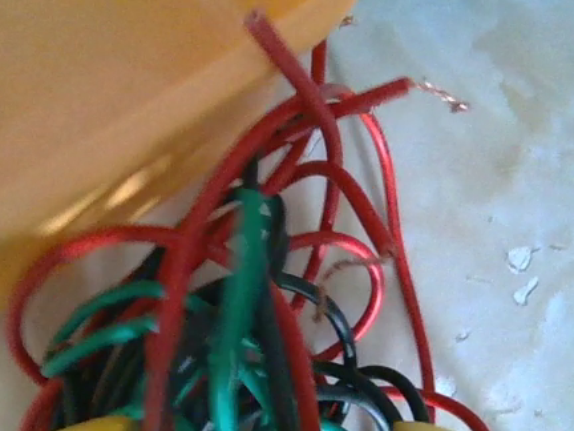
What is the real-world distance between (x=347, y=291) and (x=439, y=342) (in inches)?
1.13

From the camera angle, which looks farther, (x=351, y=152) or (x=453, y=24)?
(x=453, y=24)

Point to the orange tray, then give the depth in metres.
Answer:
[0,93], 0.136 metres

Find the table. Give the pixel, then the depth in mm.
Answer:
(558, 135), 178 mm

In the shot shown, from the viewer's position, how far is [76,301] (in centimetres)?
12.4

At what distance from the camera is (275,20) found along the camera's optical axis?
85mm

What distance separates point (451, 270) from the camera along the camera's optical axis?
15.1 cm

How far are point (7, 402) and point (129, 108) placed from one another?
8.0 centimetres

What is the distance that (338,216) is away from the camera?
0.488 ft

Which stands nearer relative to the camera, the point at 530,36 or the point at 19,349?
the point at 19,349

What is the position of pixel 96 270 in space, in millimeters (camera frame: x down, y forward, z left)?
(14, 128, 48)

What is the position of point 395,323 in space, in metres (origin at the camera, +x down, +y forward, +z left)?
(0.029, 0.141, -0.029)

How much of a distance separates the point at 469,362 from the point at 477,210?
0.150 ft

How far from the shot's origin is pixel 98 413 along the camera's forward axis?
0.311 ft

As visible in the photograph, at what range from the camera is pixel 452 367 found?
14.0 centimetres

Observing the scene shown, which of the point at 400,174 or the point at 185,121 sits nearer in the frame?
the point at 185,121

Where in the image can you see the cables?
(239, 331)

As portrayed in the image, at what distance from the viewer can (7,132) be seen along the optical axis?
13.2 centimetres

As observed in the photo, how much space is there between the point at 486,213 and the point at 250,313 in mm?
105

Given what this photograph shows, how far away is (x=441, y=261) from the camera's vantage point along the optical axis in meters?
0.151
